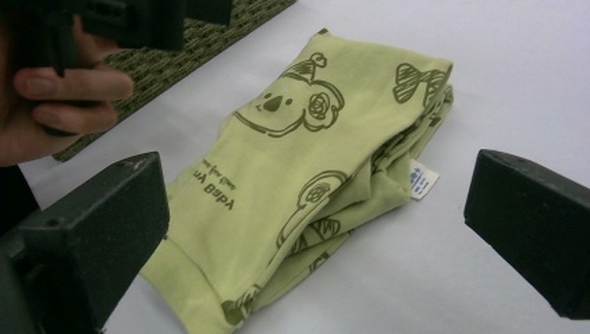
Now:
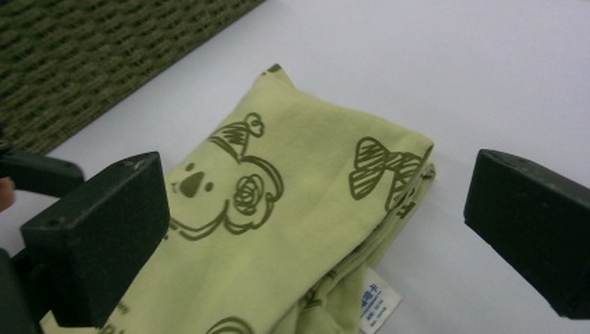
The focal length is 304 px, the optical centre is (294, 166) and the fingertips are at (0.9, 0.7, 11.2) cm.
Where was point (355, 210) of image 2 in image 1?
[400, 110]
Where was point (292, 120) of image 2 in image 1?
[347, 54]
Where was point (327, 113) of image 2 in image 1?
[373, 48]
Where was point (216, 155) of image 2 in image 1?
[289, 84]
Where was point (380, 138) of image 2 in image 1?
[413, 63]
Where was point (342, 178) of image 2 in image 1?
[388, 91]
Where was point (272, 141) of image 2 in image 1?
[333, 69]
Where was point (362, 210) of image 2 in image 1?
[405, 109]
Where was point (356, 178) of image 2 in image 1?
[399, 90]
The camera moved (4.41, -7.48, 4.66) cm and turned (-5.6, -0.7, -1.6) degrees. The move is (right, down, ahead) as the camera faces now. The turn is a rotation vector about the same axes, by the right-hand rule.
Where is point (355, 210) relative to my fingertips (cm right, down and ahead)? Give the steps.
Same point in image 1: (400, 110)
Lens distortion: small
Corrected for the turn = (400, 110) rotated by (5.6, 0.7, 1.6) degrees = (409, 81)
Disparity in y = 81 − 210 = -129 px
Pixels from centre = 81 − 166 = -85 px
Depth = (focal length × move down − pixels from centre × move ahead) / disparity = (304 × (-7.48) − (-85) × 4.66) / (-129) = (-2273.92 − (-396.1)) / (-129) = -1877.82 / (-129) = 14.6 cm
Right of the camera = (x − centre x) × depth / focal length = (355 − 294) × 14.6 / 304 = 2.9 cm
Down from the camera = (y − centre y) × depth / focal length = (210 − 166) × 14.6 / 304 = 2.1 cm
Offset = (right, down, depth) − fingertips = (2.9, 2.1, 14.6) − (0.9, 0.7, 11.2) = (2.0, 1.4, 3.4) cm
Between the fingers? no
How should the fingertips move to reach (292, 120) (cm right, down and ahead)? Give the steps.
Same point in image 1: (347, 54)
Lens distortion: small
Corrected for the turn = (347, 54) rotated by (5.6, 0.7, 1.6) degrees = (357, 20)
Disparity in y = 20 − 120 = -100 px
Pixels from centre = 20 − 166 = -146 px
Depth = (focal length × move down − pixels from centre × move ahead) / disparity = (304 × (-7.48) − (-146) × 4.66) / (-100) = (-2273.92 − (-680.36)) / (-100) = -1593.56 / (-100) = 15.9 cm
Right of the camera = (x − centre x) × depth / focal length = (292 − 294) × 15.9 / 304 = -0.1 cm
Down from the camera = (y − centre y) × depth / focal length = (120 − 166) × 15.9 / 304 = -2.4 cm
Offset = (right, down, depth) − fingertips = (-0.1, -2.4, 15.9) − (0.9, 0.7, 11.2) = (-1.0, -3.1, 4.7) cm
Between the fingers? no
